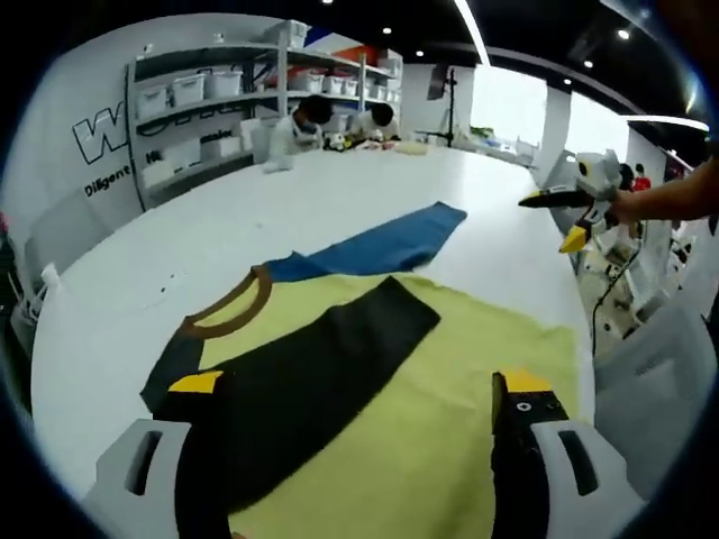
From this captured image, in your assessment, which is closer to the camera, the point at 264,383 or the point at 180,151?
the point at 264,383

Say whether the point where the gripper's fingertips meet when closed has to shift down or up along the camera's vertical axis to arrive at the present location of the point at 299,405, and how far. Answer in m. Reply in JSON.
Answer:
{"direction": "down", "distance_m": 0.064}

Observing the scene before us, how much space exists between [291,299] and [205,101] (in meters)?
2.030

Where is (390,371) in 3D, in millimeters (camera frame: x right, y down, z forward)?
(24, 94, 204)

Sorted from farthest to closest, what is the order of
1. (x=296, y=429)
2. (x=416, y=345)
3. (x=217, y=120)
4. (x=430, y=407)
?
(x=217, y=120)
(x=416, y=345)
(x=430, y=407)
(x=296, y=429)

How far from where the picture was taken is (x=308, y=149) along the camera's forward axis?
1509mm

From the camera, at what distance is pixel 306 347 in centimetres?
22.0

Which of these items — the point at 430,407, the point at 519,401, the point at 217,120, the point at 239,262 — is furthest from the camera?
the point at 217,120

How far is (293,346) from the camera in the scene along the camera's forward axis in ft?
0.723

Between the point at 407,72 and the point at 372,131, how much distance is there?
4.367m

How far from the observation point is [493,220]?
1.608 ft

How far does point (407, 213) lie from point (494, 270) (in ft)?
0.738

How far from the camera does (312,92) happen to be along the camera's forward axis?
2.218 meters

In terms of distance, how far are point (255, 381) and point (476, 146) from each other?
3.385 metres

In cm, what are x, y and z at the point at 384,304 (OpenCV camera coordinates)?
(2.4, 4.1, 27.1)

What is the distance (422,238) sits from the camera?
0.403 m

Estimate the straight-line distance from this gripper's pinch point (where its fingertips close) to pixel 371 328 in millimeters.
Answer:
118

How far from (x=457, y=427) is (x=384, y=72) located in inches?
186.13

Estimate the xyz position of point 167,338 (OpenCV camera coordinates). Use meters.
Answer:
(-0.240, 0.086, 0.209)

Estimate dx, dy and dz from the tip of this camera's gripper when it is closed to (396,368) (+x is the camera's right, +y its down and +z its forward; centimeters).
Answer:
(3.2, 4.3, 8.2)

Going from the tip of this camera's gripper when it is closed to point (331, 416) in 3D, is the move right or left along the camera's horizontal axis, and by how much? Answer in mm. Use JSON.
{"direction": "left", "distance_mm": 24}

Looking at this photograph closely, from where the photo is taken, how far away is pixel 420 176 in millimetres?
758

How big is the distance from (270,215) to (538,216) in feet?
2.362

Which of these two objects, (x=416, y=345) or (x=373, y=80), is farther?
(x=373, y=80)

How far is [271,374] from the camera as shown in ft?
0.633

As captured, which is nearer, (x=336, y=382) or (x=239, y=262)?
(x=336, y=382)

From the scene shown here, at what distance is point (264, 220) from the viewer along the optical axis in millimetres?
460
